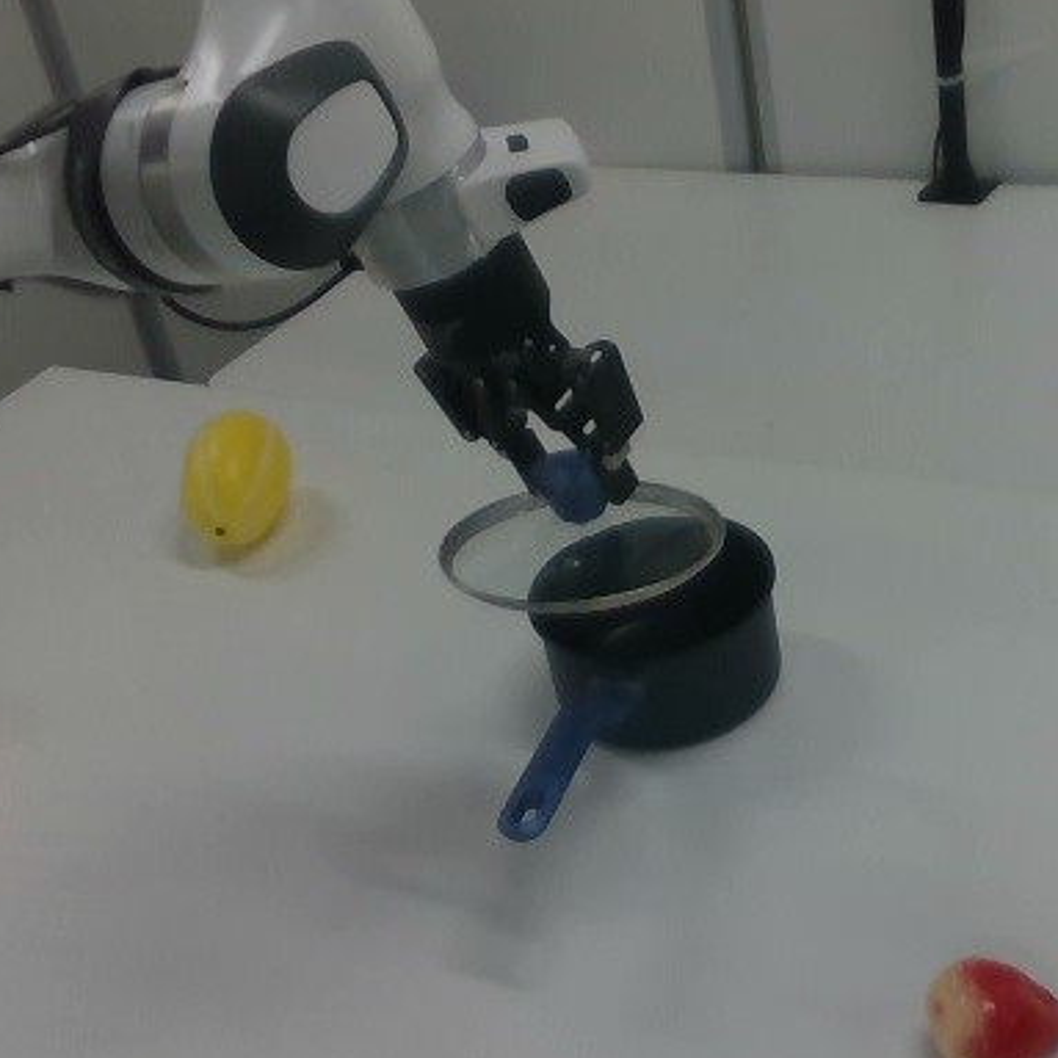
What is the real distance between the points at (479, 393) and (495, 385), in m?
0.010
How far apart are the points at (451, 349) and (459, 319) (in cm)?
2.2
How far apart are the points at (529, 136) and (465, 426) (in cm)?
19.1
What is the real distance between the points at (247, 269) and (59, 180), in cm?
10.1
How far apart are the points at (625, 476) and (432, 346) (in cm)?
13.4
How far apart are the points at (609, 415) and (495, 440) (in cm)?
10.2
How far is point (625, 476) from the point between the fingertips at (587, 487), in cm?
4.5
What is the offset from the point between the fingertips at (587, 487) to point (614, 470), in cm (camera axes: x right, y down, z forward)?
1.9, -0.8, -4.2
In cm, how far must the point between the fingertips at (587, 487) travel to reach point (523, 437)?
4.8
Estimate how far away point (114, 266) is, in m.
0.788
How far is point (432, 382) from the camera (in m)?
0.970
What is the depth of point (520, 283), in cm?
88.4
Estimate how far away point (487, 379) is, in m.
0.932
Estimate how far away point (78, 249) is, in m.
0.783
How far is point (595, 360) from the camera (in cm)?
89.2
